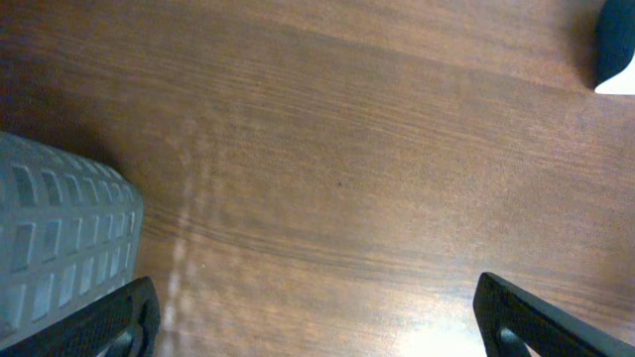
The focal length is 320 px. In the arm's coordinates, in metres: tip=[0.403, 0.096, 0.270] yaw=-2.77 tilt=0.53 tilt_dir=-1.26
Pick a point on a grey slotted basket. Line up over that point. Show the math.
Grey slotted basket: at (71, 206)
Going straight down, the gripper lands at: (308, 225)
Gap right in the picture ≈ -0.169 m
Gap up in the picture ≈ 0.022 m
Picture right, in the arm's axes = (cos(yaw), sin(yaw)) = (cos(-2.77), sin(-2.77)) = (-0.932, -0.363)
Picture up, in the arm's axes = (-sin(yaw), cos(yaw)) = (0.363, -0.932)
Move = gap right · picture right + gap up · picture up = -0.169 · (-0.932, -0.363) + 0.022 · (0.363, -0.932) = (0.165, 0.041) m
Goal = tip + move = (0.403, 0.096) + (0.165, 0.041) = (0.568, 0.137) m
Distance to move = √(0.165² + 0.041²) = 0.170 m
Lined up before moving (within 0.02 m)? 0.170 ≥ 0.02, so no
